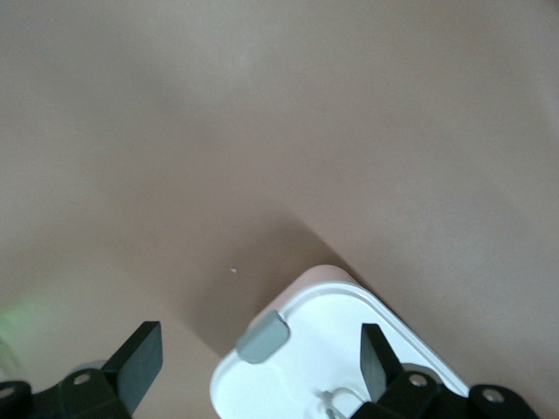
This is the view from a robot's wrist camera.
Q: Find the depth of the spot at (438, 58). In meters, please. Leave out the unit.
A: 0.448
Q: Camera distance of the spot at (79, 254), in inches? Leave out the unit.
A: 21.0
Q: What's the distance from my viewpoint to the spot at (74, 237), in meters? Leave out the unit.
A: 0.528
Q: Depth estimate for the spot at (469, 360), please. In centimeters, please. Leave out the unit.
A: 53.0
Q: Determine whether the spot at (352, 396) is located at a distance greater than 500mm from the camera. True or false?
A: False.
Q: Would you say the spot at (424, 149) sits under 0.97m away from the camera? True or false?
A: True.
